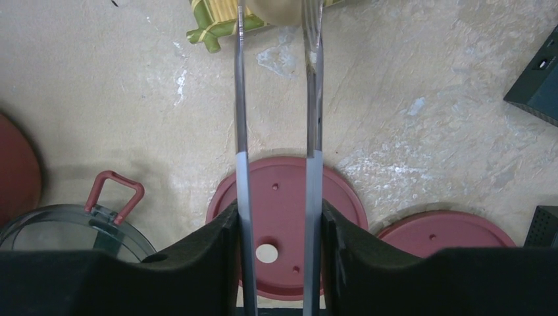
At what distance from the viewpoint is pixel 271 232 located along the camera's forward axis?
266mm

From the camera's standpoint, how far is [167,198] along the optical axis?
267mm

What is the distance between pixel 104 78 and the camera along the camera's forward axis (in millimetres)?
235

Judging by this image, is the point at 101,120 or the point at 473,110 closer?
the point at 473,110

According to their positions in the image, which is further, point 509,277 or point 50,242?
point 50,242

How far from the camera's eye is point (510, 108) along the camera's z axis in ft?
0.709

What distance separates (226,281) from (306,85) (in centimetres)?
16.3

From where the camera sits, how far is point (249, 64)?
0.729ft

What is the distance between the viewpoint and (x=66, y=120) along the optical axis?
0.822ft

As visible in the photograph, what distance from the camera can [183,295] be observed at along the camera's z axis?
62mm

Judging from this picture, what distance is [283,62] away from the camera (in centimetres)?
22.0

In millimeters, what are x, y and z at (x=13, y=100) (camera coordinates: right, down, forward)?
(-238, -54, 248)

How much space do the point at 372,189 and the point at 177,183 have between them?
0.174 metres

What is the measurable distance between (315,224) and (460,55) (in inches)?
6.98

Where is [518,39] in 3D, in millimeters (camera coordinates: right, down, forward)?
(167, -87, 201)

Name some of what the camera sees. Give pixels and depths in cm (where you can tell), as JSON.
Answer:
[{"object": "yellow woven mat", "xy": [212, 26], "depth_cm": 19.0}, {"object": "beige bun", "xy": [279, 8]}]

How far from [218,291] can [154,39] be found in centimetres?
20.5
